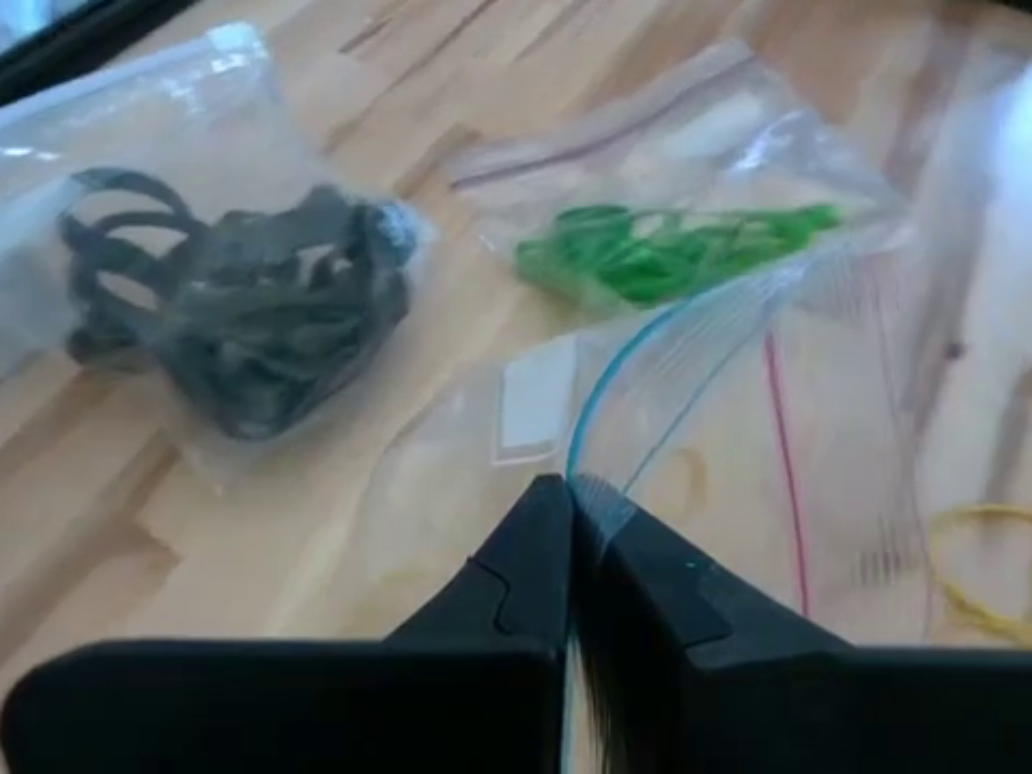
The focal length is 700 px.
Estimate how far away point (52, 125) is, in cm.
24.4
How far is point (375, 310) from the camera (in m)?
0.251
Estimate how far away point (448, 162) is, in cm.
34.4
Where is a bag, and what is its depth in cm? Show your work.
Pixel: (175, 254)
Opposite edges: (38, 94), (319, 411)
Span in pixels = sqrt((319 - 38)**2 + (411 - 94)**2) = 424 px
Real span ~ 14.9 cm
Depth = focal length * real span / span in pixels = 700 * 14.9 / 424 = 24.6 cm
